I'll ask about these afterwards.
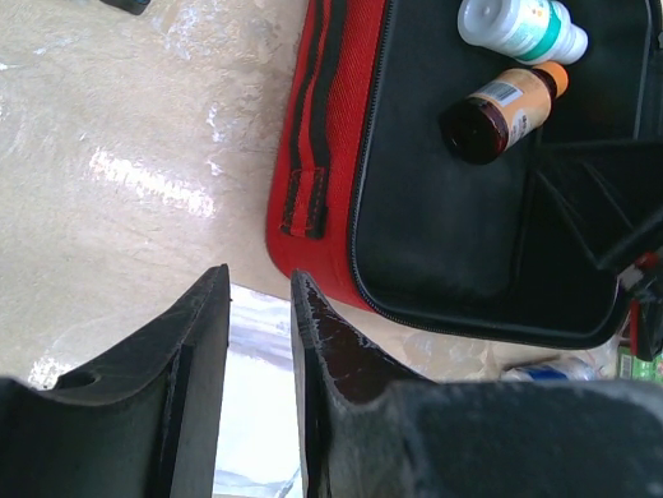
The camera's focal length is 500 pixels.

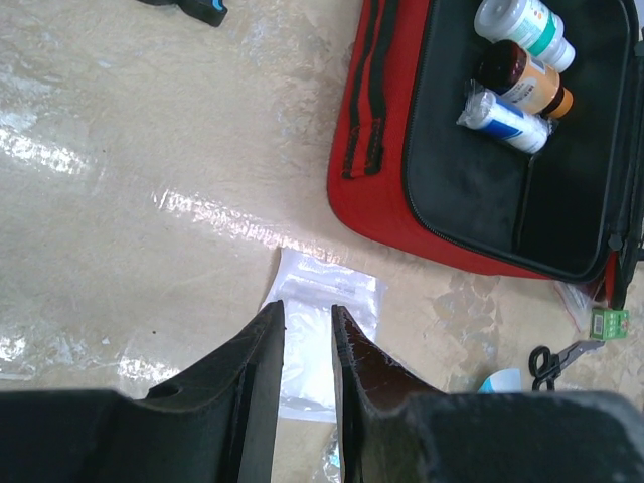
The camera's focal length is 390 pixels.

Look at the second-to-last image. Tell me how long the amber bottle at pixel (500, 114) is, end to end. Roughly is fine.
Approximately 4 inches.
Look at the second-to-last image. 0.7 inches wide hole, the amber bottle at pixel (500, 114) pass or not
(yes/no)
no
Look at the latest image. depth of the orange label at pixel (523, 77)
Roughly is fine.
Depth: 12 inches.
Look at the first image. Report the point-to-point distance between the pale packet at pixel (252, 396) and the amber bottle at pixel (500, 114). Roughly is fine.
Around 9 inches.
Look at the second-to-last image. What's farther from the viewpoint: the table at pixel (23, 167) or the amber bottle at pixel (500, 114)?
The amber bottle, it's more distant.
